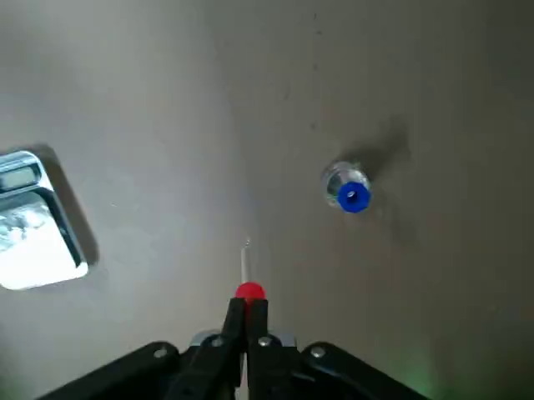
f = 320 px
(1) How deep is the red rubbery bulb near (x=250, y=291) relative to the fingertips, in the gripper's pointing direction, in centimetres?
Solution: 0.9 centimetres
